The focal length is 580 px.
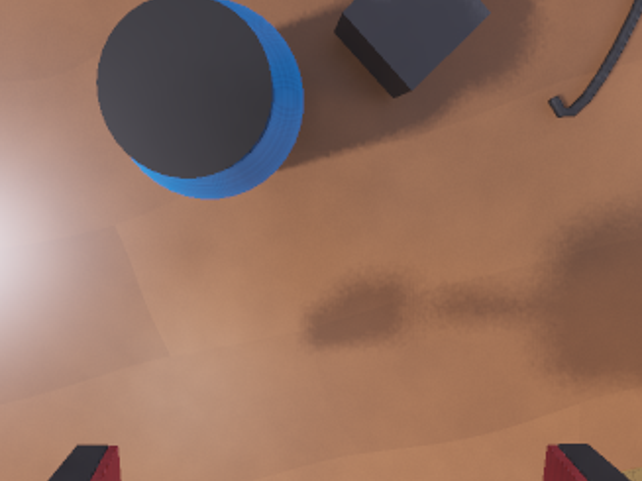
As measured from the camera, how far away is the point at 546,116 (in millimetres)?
205

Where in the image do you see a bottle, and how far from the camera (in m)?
[201, 95], 0.100 m

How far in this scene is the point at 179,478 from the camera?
0.22 metres

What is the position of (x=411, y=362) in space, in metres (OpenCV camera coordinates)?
(0.033, 0.045, 0.216)

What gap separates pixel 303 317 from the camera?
21.1 cm

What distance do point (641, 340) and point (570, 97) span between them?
92 mm

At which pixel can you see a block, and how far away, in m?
(411, 18), 0.169 m

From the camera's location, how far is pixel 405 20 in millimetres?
169

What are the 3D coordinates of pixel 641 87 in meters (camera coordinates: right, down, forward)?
(0.105, -0.050, 0.206)

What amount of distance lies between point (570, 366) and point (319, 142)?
124mm

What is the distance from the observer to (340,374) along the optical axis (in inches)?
8.47

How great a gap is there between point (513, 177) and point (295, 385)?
0.11 metres

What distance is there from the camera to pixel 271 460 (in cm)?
21.9

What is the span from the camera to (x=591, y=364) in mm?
221

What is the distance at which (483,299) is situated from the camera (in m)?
0.21
